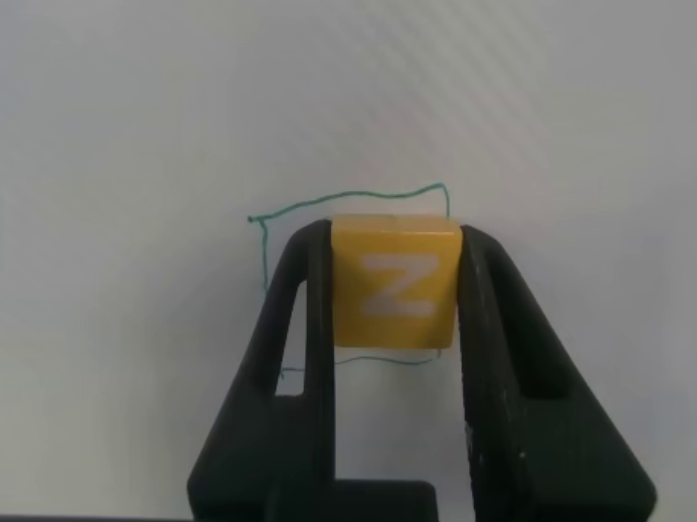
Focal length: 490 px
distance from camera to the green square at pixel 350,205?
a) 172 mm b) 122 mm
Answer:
b
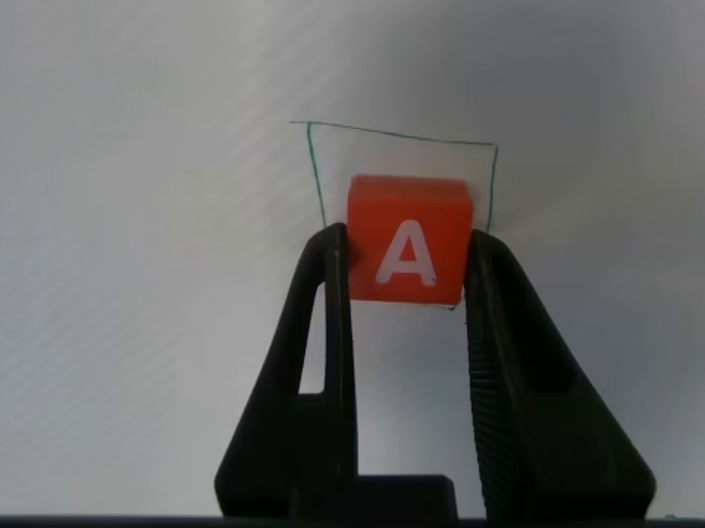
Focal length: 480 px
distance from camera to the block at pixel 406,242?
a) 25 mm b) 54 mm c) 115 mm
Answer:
c
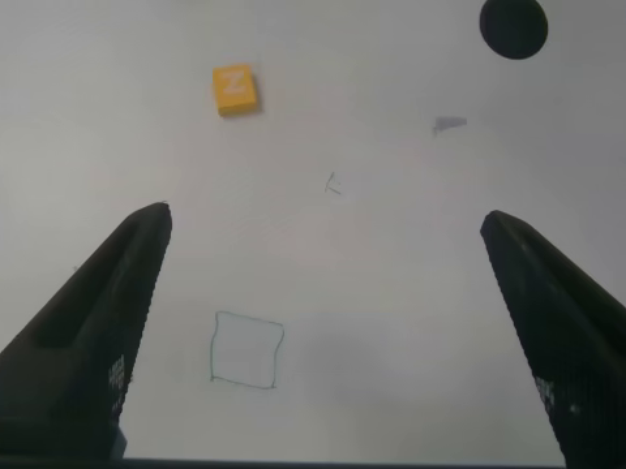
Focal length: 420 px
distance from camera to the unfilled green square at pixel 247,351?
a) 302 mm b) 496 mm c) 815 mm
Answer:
a
